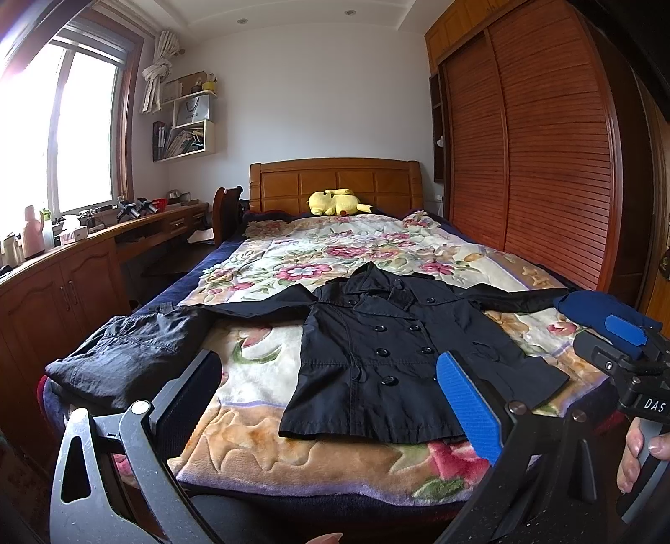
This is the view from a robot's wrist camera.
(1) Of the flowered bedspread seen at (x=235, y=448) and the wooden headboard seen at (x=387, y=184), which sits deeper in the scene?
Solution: The wooden headboard
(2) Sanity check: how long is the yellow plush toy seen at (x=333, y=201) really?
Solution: Approx. 366 mm
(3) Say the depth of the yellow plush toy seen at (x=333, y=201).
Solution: Approx. 1762 mm
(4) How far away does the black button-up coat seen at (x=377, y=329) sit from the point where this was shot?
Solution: Approx. 536 mm
